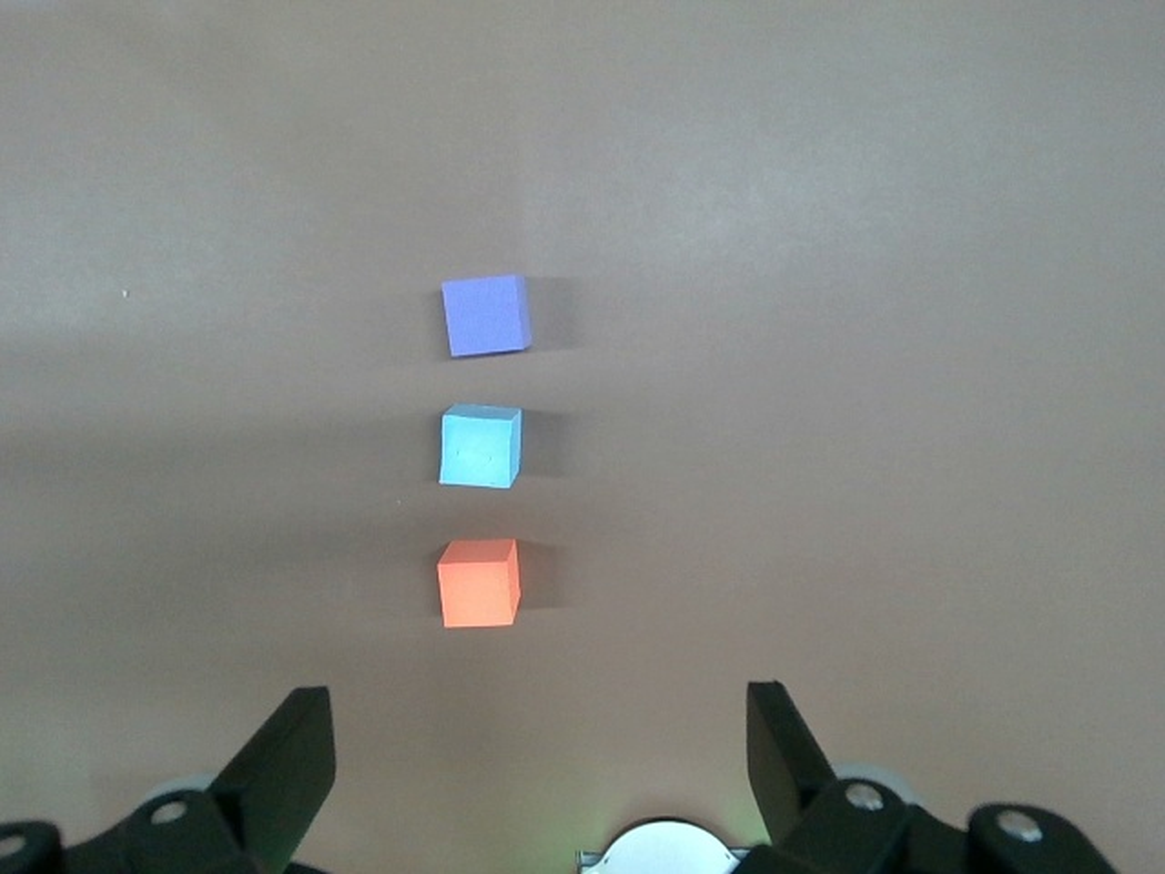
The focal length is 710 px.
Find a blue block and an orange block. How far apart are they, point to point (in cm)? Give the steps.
Blue block: pixel (486, 310), depth ≈ 57.4 cm
Orange block: pixel (476, 569), depth ≈ 61.9 cm
Gap across the image ≈ 21.9 cm
Depth gap = 61.9 - 57.4 = 4.5 cm
Distance = sqrt(gap across the image^2 + depth gap^2) = sqrt(21.9^2 + 4.5^2) = 22.4 cm
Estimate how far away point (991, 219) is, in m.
0.589
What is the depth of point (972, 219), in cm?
58.9
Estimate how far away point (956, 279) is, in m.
0.601
